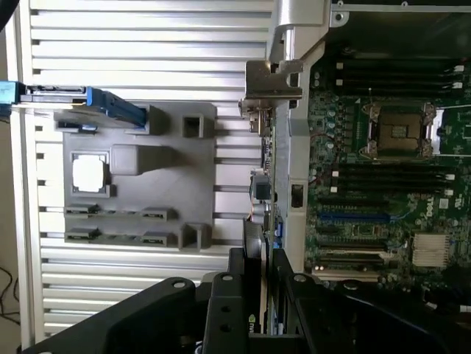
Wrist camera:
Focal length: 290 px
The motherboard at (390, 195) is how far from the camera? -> 39 cm
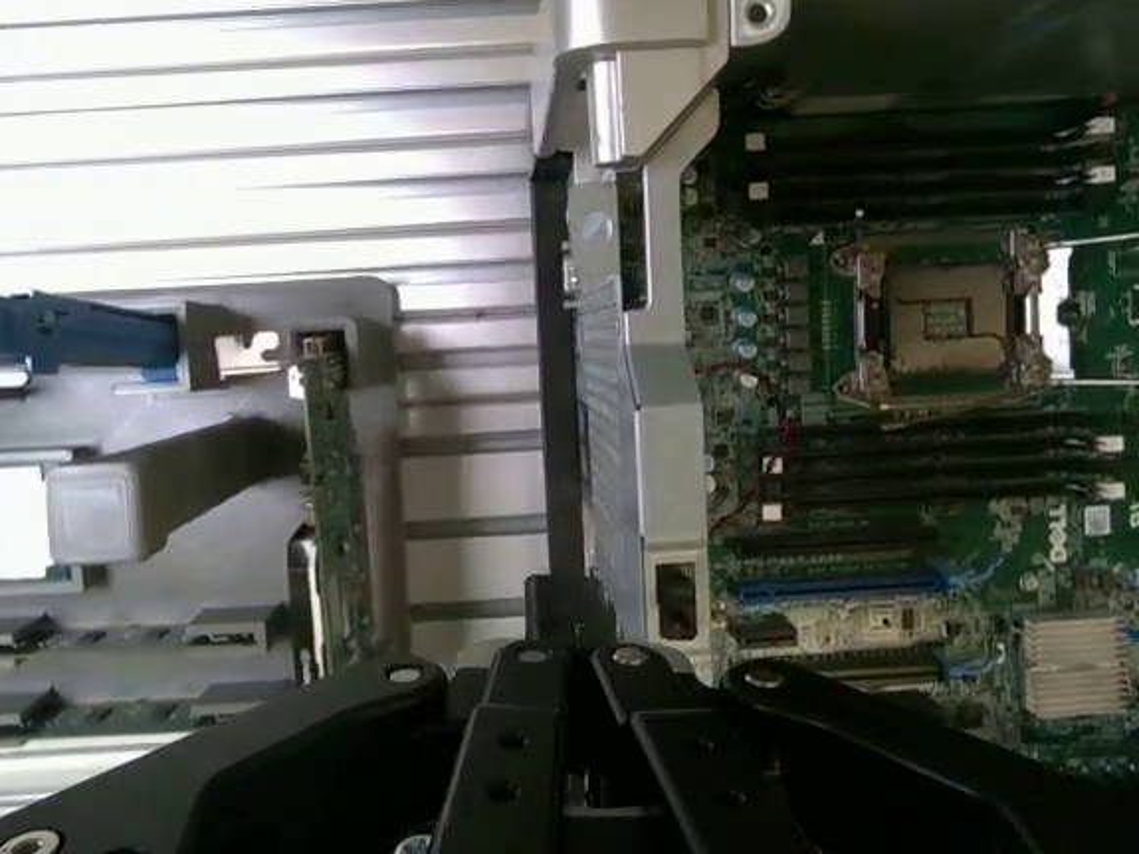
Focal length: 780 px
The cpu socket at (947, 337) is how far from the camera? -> 34 cm
